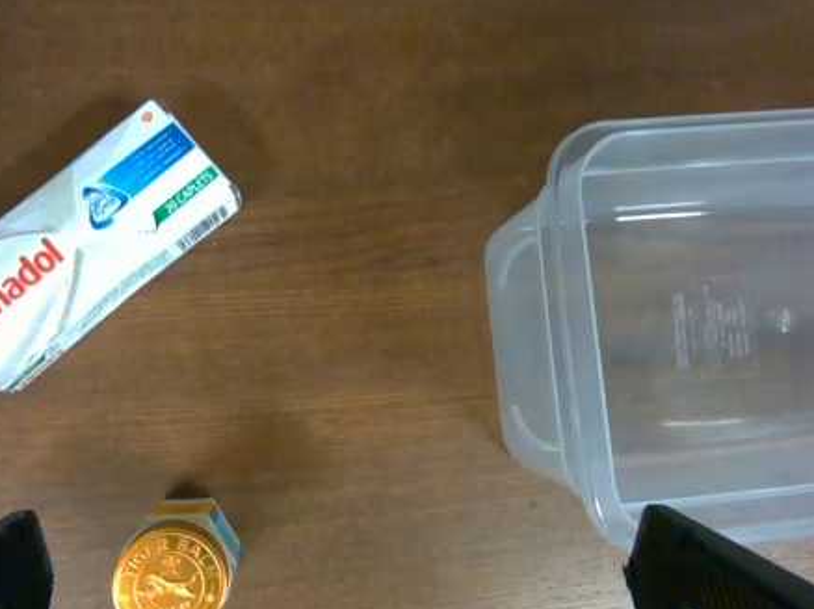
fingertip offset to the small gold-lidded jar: left: 2.2 in / down: 3.4 in / forward: 3.1 in
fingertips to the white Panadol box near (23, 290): 7.2 in
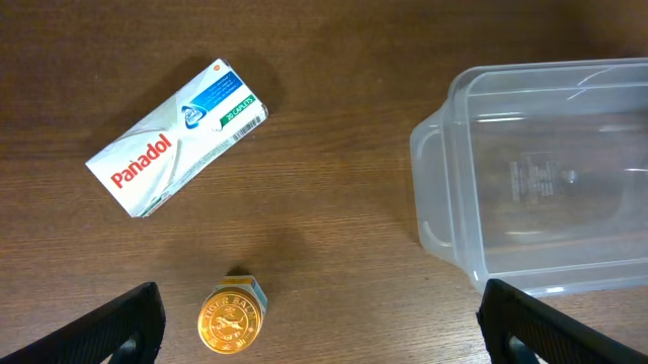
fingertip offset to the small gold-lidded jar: left: 2.2 in / down: 3.6 in / forward: 3.0 in
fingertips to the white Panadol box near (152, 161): 7.2 in
